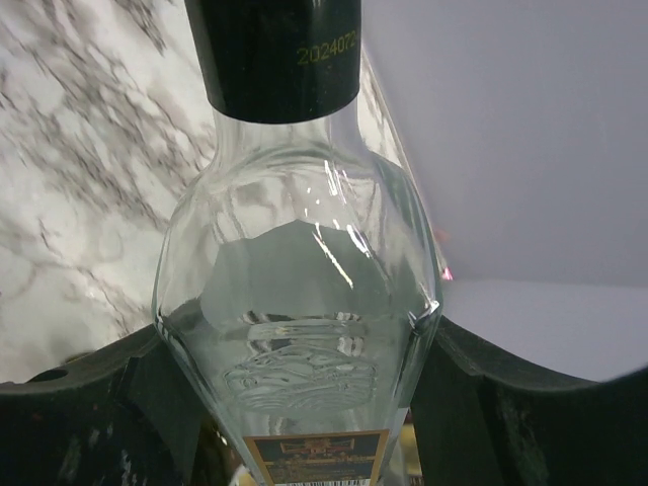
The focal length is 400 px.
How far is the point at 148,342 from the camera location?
0.311 ft

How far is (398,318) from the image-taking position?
10.0cm

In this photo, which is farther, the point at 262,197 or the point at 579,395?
the point at 262,197

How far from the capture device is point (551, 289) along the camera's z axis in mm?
719

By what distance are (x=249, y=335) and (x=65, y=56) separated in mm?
353

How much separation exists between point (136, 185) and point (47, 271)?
104 millimetres

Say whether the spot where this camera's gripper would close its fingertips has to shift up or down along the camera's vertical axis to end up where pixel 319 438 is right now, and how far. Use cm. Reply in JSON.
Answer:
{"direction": "down", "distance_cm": 4.1}

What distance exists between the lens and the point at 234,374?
0.333 ft

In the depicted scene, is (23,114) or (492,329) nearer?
(23,114)

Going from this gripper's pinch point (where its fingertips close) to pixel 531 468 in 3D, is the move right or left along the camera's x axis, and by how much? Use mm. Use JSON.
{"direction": "right", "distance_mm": 35}

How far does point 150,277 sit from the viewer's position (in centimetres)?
37.6

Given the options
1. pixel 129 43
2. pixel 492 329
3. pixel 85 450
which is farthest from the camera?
pixel 492 329

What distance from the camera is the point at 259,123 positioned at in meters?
0.083

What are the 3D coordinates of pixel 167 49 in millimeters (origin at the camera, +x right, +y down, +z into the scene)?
(-158, -195, 389)

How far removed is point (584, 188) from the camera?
593mm

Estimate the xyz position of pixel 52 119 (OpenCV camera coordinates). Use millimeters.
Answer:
(-223, -102, 318)

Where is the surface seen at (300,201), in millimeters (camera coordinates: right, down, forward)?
(-7, -11, 97)

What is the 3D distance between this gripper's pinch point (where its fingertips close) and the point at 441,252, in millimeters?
719

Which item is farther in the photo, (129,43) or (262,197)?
(129,43)

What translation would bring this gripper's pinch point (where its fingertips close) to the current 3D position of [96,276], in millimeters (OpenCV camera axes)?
(-194, 7, 193)

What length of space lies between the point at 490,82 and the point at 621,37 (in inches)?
6.05

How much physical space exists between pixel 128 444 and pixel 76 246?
31.1 cm

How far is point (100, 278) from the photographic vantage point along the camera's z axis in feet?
1.131

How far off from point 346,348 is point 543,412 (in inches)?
2.13

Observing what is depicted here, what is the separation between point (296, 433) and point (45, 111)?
335 mm

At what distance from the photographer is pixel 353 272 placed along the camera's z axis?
0.095 m

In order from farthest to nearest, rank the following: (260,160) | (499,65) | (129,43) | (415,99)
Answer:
1. (415,99)
2. (499,65)
3. (129,43)
4. (260,160)
